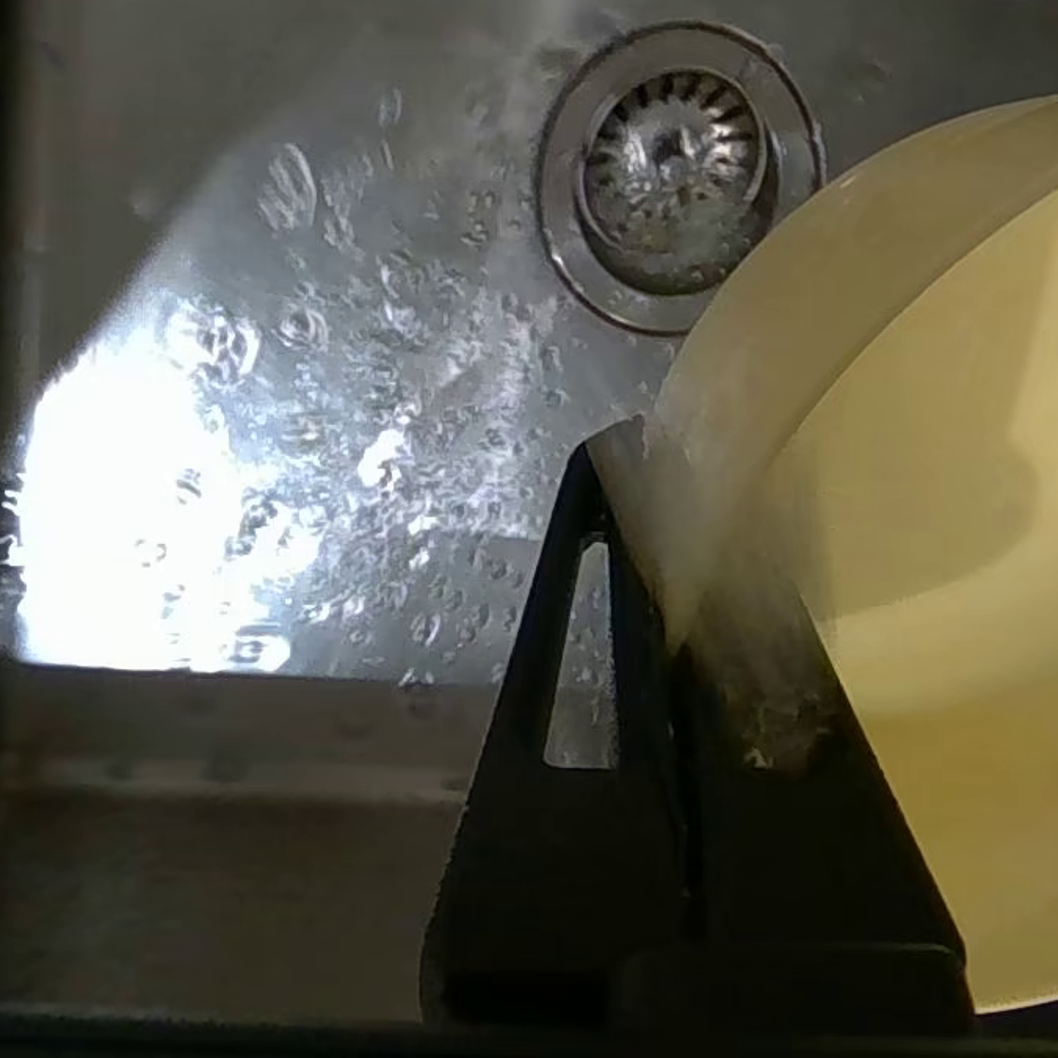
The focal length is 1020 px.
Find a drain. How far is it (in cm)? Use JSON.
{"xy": [684, 162], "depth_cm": 40.9}
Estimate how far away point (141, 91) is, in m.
0.358
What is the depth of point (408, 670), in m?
0.424
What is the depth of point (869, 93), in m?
0.420
